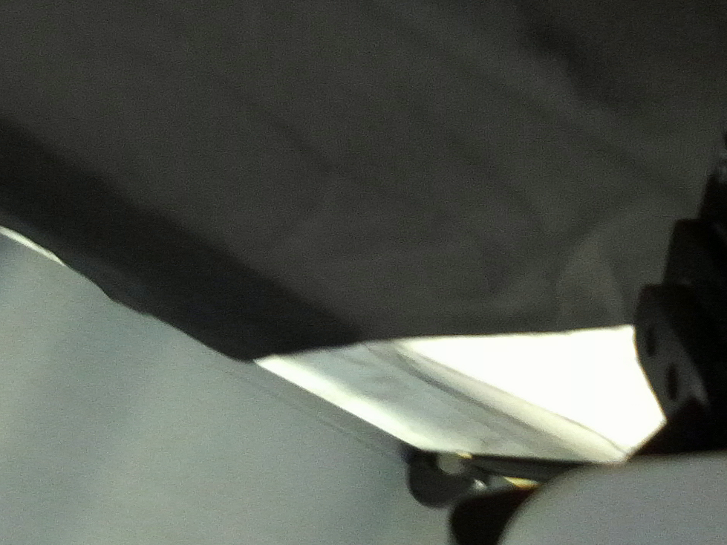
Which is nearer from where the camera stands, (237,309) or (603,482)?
(603,482)

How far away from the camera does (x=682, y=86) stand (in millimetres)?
192

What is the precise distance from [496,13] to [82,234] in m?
0.37

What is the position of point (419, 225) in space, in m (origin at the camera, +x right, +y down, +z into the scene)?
(0.022, -0.019, 0.317)

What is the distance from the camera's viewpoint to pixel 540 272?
0.31m

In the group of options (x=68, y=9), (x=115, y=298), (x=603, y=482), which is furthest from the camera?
(x=115, y=298)

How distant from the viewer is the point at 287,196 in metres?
0.34

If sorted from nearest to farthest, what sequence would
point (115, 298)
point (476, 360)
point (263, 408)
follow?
point (476, 360) < point (115, 298) < point (263, 408)

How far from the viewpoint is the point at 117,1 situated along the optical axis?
256 millimetres

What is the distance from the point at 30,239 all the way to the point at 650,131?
456 mm

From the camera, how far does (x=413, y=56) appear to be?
0.730 feet

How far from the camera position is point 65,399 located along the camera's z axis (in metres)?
0.61

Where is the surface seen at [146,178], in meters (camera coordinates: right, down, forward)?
(-0.101, -0.044, 0.380)

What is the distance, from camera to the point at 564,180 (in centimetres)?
24.9

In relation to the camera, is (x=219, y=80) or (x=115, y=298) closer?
(x=219, y=80)

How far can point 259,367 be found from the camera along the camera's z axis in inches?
27.13

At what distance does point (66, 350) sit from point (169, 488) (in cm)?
13.5

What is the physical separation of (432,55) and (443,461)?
0.54 metres

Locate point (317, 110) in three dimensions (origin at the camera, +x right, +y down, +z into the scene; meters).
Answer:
(-0.015, -0.054, 0.268)

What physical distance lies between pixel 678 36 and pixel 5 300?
1.778ft

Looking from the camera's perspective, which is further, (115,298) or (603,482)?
(115,298)

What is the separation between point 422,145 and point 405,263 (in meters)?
0.10

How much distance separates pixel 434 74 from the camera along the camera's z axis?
0.23 meters
